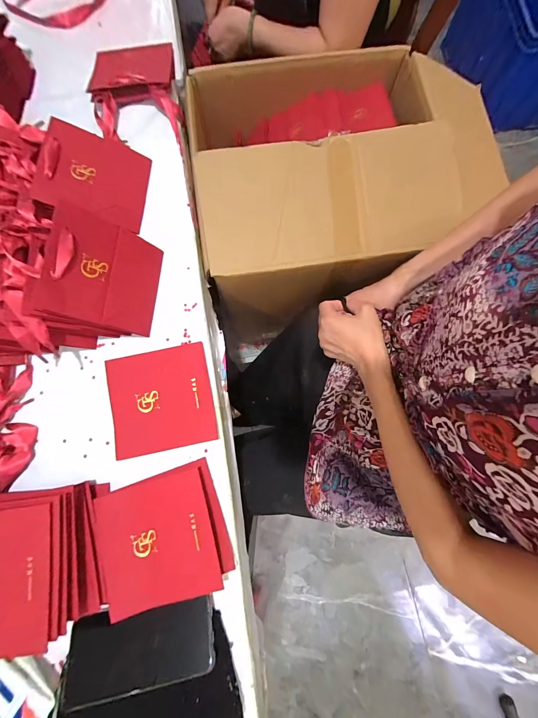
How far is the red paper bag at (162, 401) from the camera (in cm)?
39.3
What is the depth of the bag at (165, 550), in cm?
35.1
